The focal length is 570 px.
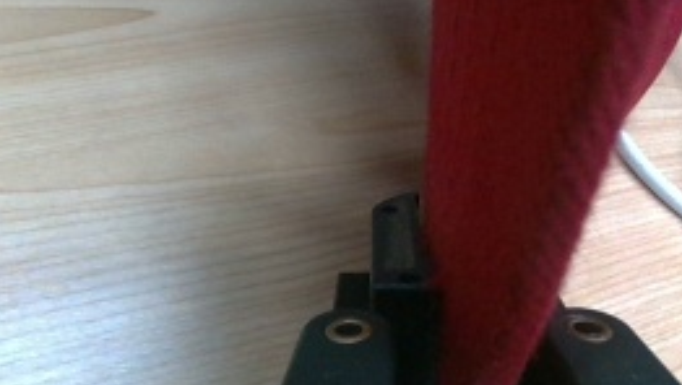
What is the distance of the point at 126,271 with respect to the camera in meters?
0.13

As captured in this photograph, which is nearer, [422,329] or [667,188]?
[422,329]

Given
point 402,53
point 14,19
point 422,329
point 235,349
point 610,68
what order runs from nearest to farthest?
1. point 610,68
2. point 422,329
3. point 235,349
4. point 14,19
5. point 402,53

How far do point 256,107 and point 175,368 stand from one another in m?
0.07

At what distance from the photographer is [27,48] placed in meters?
0.16

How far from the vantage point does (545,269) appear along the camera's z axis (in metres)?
0.06

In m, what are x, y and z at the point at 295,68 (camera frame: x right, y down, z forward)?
(-0.013, -0.037, 0.174)

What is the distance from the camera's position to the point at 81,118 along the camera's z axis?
0.488 feet

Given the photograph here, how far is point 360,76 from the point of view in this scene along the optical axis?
7.01 inches

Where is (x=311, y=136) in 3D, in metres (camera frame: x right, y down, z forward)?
(-0.008, -0.016, 0.161)

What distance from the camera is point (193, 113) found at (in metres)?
0.16

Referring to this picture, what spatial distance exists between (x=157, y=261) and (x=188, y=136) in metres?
0.04

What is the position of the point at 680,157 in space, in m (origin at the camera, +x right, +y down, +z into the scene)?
(0.119, -0.012, 0.189)

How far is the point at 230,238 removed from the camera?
0.453 ft

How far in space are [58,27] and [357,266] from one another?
107 millimetres

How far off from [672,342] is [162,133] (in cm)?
14.8

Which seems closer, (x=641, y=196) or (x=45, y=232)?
(x=45, y=232)

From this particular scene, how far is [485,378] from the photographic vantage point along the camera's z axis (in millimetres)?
74

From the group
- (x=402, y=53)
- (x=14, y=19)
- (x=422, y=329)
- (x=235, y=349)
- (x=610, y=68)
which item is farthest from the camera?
(x=402, y=53)

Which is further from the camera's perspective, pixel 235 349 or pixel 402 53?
pixel 402 53

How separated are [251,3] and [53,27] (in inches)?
2.26

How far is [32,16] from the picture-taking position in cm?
16.4

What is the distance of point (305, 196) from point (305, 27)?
2.56 inches
